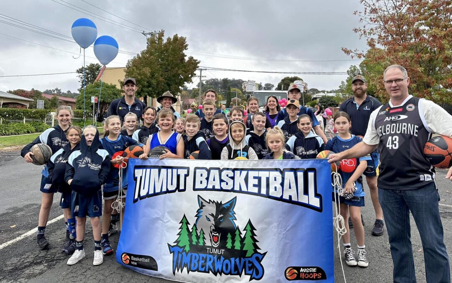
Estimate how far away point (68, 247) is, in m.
3.92
